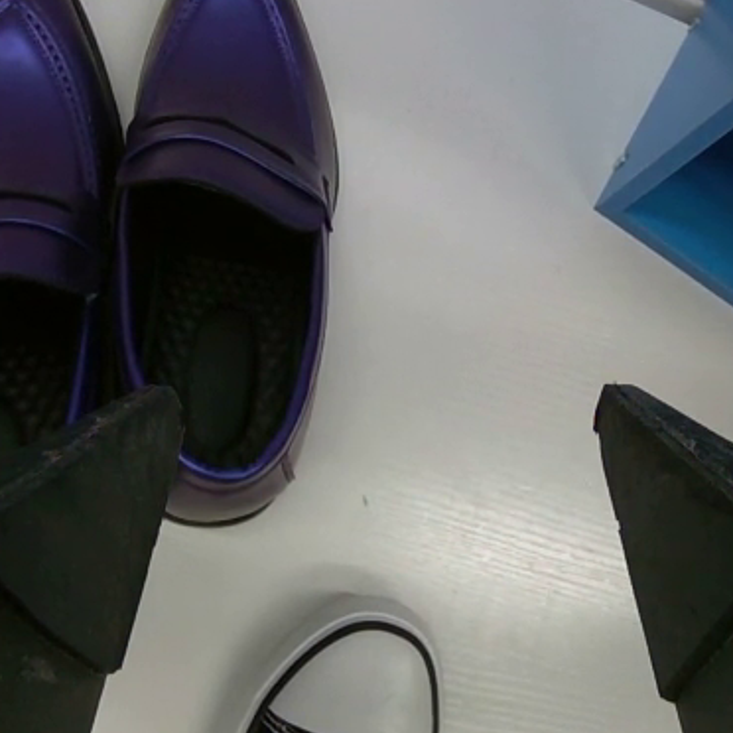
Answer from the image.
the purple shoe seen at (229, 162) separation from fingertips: 191 mm
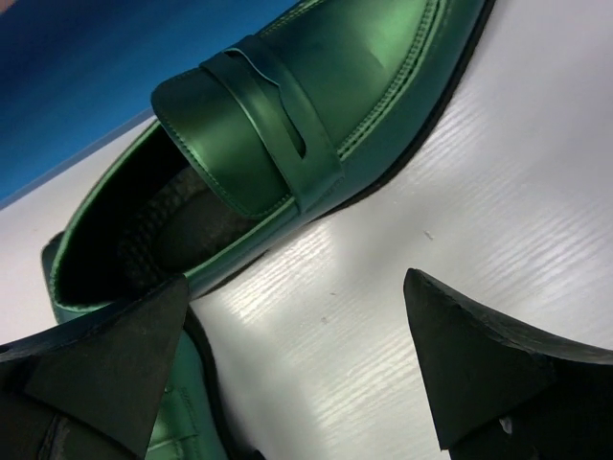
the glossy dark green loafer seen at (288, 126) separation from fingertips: 74 mm
